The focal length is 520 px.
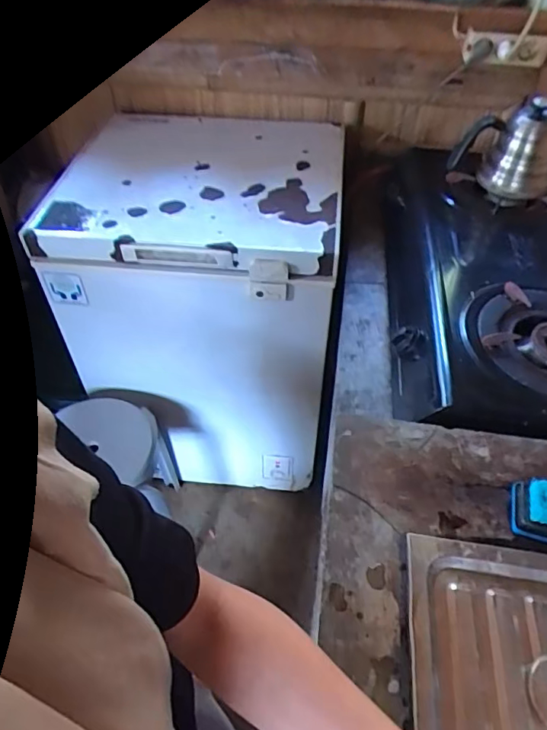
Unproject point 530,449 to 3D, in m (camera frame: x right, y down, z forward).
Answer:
(0.305, 0.101, 0.621)

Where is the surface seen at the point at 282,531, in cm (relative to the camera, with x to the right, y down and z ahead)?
(2.5, 47.8, 150.0)

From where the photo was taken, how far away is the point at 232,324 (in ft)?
3.47

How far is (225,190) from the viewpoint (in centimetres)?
106.2

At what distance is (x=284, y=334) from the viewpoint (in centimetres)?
105.1

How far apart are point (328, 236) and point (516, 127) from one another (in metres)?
0.39

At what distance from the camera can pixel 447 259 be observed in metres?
1.02

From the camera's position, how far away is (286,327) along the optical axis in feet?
3.41

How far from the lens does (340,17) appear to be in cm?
106.2

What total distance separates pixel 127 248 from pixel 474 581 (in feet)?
2.52

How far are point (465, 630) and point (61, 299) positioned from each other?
923mm

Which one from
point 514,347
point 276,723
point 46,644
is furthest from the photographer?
point 514,347

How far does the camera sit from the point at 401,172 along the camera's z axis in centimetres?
111.1

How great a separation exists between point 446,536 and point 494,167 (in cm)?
76.4

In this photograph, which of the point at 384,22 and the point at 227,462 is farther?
the point at 227,462

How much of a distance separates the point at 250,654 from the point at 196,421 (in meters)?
0.99

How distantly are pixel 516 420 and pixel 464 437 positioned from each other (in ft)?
0.32

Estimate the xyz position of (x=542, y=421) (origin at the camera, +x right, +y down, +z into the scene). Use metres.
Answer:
(0.344, 0.072, 0.668)

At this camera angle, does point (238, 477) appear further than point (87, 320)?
Yes

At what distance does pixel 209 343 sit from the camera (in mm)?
1106

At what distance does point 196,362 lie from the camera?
45.33 inches

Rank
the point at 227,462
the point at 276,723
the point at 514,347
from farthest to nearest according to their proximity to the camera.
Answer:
the point at 227,462
the point at 514,347
the point at 276,723

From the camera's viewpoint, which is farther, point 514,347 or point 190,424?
point 190,424
